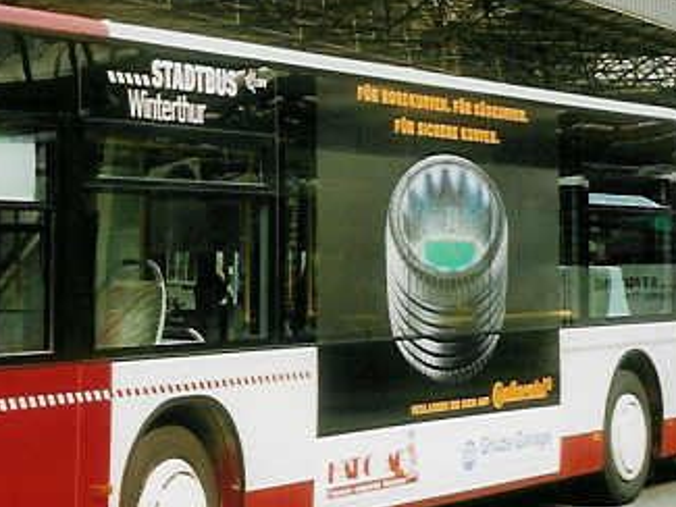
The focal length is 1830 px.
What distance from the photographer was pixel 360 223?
1090 centimetres

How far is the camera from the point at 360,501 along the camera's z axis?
35.6 ft

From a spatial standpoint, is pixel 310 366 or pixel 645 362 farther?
pixel 645 362

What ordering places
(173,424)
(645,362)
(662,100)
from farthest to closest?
(662,100)
(645,362)
(173,424)

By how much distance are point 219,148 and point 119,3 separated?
14418 mm

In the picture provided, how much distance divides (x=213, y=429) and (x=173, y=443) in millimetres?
353

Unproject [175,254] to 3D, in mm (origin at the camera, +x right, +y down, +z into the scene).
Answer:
(-821, 6, 9252)

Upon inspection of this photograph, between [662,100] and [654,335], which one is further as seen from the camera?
[662,100]

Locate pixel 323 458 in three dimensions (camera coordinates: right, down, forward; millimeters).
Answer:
(-87, 1155, 10457)

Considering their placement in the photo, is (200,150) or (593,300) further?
(593,300)

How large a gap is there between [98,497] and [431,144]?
399 cm

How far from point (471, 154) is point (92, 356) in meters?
4.33

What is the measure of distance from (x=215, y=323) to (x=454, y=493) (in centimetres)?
295

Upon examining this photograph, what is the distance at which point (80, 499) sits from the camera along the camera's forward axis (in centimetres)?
847

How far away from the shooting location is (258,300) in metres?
9.96

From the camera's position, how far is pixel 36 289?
8217mm

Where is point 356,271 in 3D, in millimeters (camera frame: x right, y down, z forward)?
(107, 102, 10822)

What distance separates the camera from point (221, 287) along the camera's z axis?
9653 millimetres

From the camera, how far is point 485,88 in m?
12.5

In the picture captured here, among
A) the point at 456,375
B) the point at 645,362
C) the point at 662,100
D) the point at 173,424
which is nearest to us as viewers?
the point at 173,424

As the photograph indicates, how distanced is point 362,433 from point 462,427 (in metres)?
1.32

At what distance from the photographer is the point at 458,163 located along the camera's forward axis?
12.0 metres

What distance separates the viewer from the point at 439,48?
28.7 meters
